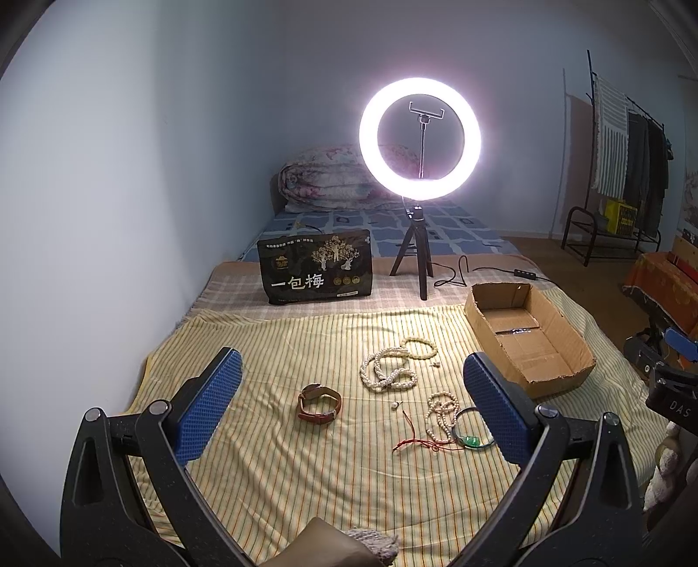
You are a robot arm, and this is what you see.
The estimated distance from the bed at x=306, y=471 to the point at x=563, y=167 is 2.566 metres.
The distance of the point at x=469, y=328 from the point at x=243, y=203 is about 0.835 metres.
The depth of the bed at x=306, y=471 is 0.256 metres.
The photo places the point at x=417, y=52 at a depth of 1.289 metres.
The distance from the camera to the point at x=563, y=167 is 1.596 metres.
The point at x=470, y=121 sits 0.451 metres from the camera.
